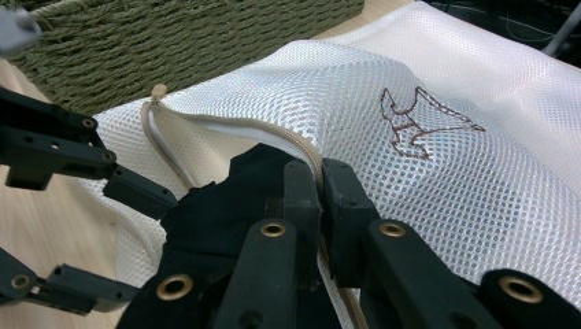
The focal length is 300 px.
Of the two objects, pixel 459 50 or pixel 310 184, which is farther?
pixel 459 50

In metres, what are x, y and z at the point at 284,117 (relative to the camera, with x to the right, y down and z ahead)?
(-0.003, -0.025, 0.157)

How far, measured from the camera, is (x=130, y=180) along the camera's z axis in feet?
0.54

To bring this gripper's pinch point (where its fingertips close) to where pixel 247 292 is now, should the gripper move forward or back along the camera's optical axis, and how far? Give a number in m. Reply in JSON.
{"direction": "back", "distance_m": 0.057}

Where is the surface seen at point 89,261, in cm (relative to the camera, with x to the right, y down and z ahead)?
(-14.8, 7.2, 21.9)

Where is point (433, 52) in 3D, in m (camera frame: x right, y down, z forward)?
(0.167, -0.130, 0.345)

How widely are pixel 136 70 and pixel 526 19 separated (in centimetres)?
198.0

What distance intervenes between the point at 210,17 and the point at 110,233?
20.7 centimetres

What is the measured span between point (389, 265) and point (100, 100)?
0.28 meters

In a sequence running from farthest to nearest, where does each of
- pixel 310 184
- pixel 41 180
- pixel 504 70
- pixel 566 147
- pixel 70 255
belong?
pixel 504 70 → pixel 566 147 → pixel 70 255 → pixel 41 180 → pixel 310 184

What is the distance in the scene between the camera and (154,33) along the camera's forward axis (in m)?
0.25

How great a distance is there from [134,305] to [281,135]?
0.336 ft

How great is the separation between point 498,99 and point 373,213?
29.8 centimetres

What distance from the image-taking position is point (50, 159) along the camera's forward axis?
0.480ft

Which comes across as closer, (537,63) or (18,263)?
(18,263)

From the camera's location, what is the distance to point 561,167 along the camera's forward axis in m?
0.25

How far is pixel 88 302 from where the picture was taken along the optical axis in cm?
13.2

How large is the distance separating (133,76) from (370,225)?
0.870 ft

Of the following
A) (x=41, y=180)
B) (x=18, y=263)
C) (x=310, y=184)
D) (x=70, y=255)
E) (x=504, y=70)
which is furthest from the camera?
(x=504, y=70)

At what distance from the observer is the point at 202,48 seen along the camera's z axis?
11.44 inches

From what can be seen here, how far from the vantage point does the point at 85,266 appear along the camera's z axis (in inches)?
8.53

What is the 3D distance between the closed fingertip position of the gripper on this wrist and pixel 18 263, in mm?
121

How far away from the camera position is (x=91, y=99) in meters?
0.26

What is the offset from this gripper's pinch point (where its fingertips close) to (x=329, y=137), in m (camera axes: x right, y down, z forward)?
(0.012, -0.021, 0.049)

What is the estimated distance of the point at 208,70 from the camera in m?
0.31

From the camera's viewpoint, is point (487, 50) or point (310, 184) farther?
point (487, 50)

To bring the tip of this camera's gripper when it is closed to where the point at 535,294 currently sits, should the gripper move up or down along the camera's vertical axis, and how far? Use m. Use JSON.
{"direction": "down", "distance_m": 0.019}
